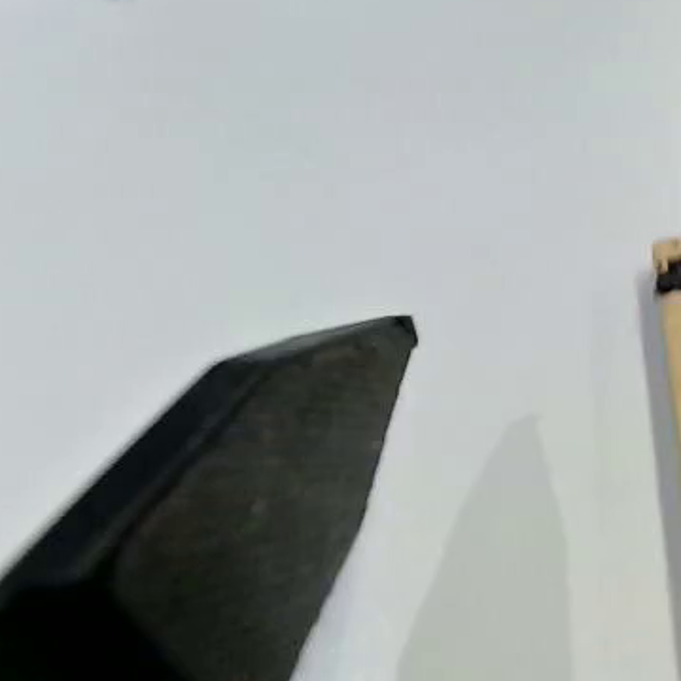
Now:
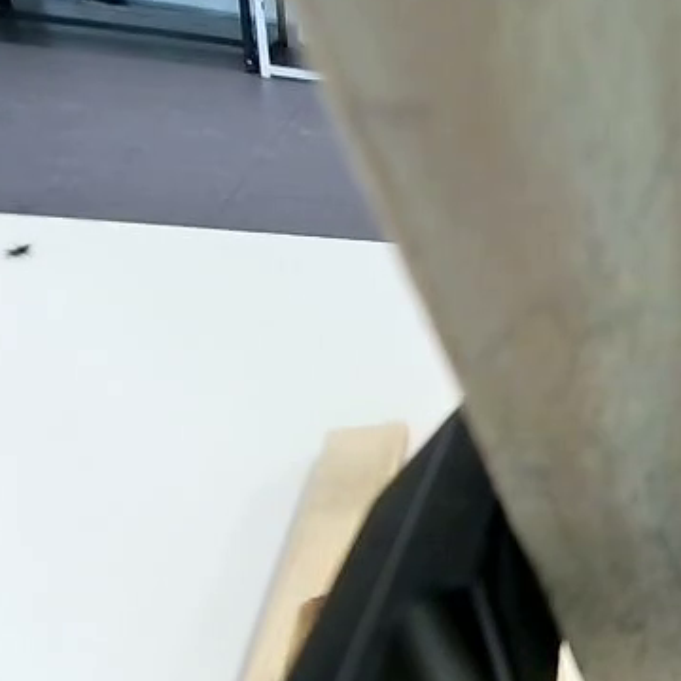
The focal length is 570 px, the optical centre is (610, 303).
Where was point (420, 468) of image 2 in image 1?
on the gripper
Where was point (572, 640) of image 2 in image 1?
moved
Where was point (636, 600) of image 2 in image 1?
moved
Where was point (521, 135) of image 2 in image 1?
out of view
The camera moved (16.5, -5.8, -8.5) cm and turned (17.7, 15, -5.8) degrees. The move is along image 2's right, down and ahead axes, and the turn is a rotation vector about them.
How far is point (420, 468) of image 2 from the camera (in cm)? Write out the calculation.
Same point in image 1: it moves with the camera, so can't triangulate
Depth by eye ≈ 6.2 cm
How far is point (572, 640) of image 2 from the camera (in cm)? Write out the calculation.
Same point in image 1: it moved, so can't triangulate
Depth by eye ≈ 6.4 cm
